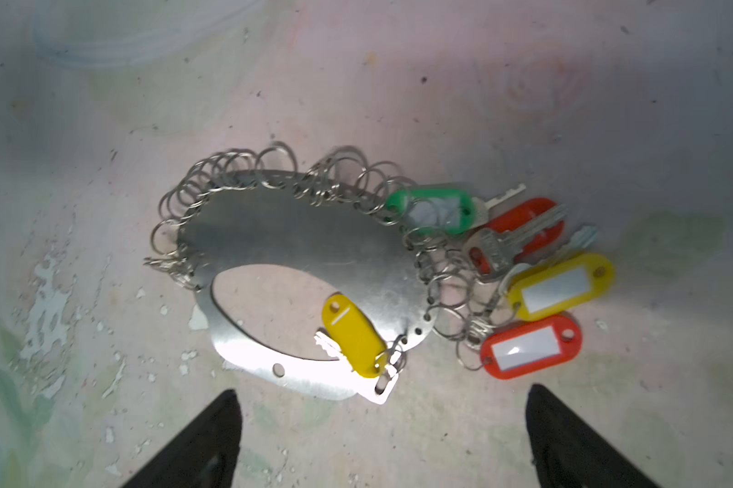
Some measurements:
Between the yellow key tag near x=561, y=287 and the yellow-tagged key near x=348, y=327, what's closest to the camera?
Measured from the camera, the closer of the yellow key tag near x=561, y=287 and the yellow-tagged key near x=348, y=327 is the yellow key tag.
